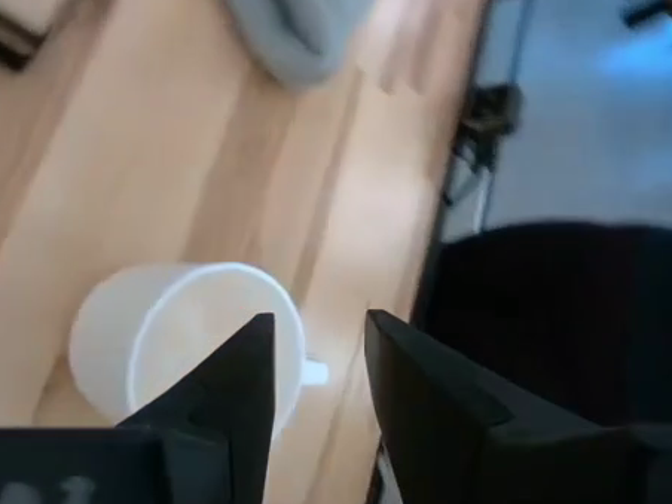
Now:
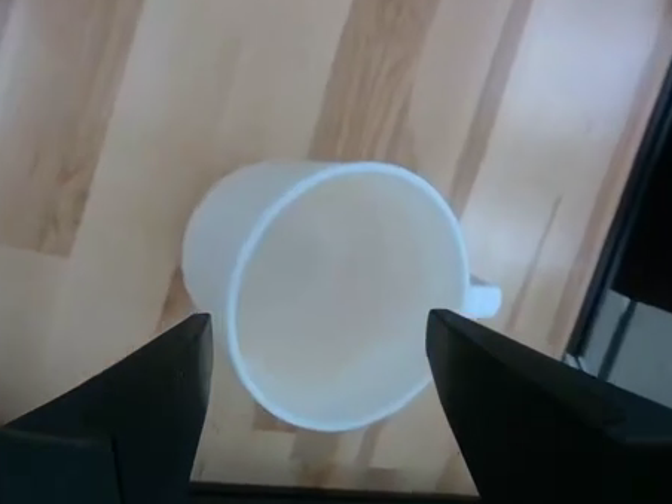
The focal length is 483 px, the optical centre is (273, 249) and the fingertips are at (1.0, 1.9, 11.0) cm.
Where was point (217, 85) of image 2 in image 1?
[108, 203]
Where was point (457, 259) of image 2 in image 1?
[296, 338]
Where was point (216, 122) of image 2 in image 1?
[105, 231]
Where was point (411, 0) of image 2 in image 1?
[258, 154]
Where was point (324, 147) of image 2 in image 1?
[194, 255]
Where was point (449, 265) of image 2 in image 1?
[290, 345]
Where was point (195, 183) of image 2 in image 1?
[82, 280]
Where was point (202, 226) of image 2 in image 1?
[92, 315]
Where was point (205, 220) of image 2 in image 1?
[95, 310]
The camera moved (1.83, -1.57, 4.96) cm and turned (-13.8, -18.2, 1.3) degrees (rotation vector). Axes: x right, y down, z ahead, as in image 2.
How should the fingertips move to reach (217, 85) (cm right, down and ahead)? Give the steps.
In image 1: (108, 203)
Lens distortion: small
With the camera's turn undone = (108, 203) rotated by (13.8, 18.2, -1.3) degrees = (262, 88)
Parallax in x = 262 - 217 = 45 px
Pixels from centre = 262 - 273 = -11 px
Depth = (focal length * move right - pixels from centre * move ahead) / parallax = (483 * 1.83 - (-11) * 4.96) / 45 = (883.89 - (-54.56)) / 45 = 938.45 / 45 = 20.9 cm
Right of the camera = (x - centre x) * depth / focal length = (217 - 273) * 20.9 / 483 = -2.4 cm
Down from the camera = (y - centre y) * depth / focal length = (85 - 249) * 20.9 / 483 = -7.1 cm
Offset = (right, down, depth) - fingertips = (-2.4, -7.1, 20.9) - (1.0, 1.9, 11.0) = (-3.4, -9.0, 9.9) cm
Would closing now pinch that exact spot? no
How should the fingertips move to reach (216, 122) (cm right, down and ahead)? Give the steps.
In image 1: (105, 231)
Lens distortion: small
With the camera's turn undone = (105, 231) rotated by (13.8, 18.2, -1.3) degrees = (261, 117)
Parallax in x = 261 - 216 = 45 px
Pixels from centre = 261 - 273 = -12 px
Depth = (focal length * move right - pixels from centre * move ahead) / parallax = (483 * 1.83 - (-12) * 4.96) / 45 = (883.89 - (-59.52)) / 45 = 943.41 / 45 = 21.0 cm
Right of the camera = (x - centre x) * depth / focal length = (216 - 273) * 21.0 / 483 = -2.5 cm
Down from the camera = (y - centre y) * depth / focal length = (122 - 249) * 21.0 / 483 = -5.5 cm
Offset = (right, down, depth) - fingertips = (-2.5, -5.5, 21.0) - (1.0, 1.9, 11.0) = (-3.5, -7.4, 10.0) cm
Would closing now pinch that exact spot? no
